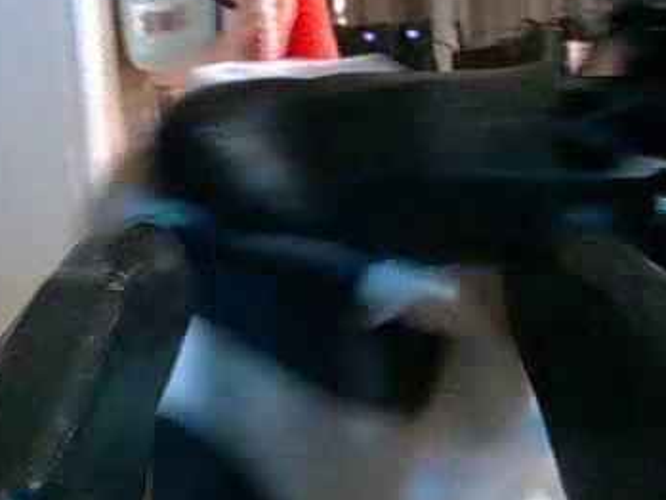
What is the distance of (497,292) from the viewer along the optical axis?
4.47 inches

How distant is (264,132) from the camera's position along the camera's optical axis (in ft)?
0.358

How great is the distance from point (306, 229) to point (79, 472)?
50mm

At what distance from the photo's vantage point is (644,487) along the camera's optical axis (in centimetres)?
7.5

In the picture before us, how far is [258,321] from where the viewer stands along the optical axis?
0.110 meters

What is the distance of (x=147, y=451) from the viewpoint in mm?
81

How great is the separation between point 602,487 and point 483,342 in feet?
0.112

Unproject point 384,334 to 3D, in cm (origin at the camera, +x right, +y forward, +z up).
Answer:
(0.7, 11.1, -1.2)

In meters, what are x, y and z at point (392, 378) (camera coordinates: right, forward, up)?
(0.008, 0.112, -0.018)

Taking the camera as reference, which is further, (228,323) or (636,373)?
(228,323)

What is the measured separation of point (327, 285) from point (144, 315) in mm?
35

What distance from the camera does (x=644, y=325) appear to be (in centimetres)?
7.6

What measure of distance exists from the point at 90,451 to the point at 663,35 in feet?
0.303

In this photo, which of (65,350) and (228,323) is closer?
(65,350)

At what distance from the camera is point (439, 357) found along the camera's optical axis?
113 millimetres

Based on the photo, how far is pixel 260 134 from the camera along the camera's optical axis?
0.357 ft

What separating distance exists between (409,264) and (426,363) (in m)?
0.015

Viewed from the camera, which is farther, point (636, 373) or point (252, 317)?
point (252, 317)

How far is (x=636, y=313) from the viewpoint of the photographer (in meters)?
0.077

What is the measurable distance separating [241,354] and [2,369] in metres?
0.046

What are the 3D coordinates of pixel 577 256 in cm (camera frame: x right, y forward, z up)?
(2.7, 8.9, -0.1)
